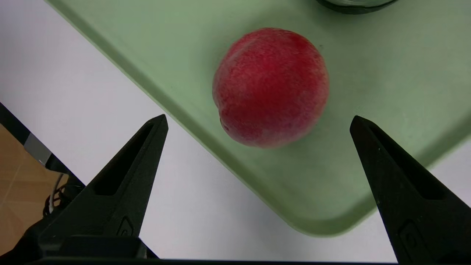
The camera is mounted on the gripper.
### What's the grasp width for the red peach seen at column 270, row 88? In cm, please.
6.4

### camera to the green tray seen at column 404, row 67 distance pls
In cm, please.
16.1

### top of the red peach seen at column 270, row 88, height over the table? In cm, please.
7.3

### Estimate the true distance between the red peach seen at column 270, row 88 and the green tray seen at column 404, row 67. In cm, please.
10.9

